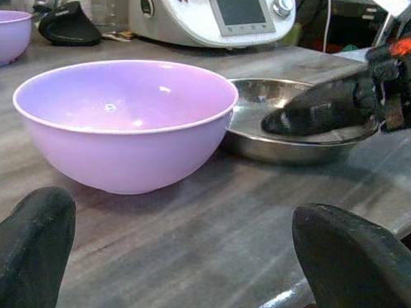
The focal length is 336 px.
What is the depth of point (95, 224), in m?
0.20
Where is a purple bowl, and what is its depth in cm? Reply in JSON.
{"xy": [129, 120], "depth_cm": 27.4}
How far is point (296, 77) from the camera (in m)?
0.48
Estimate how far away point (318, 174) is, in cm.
25.8
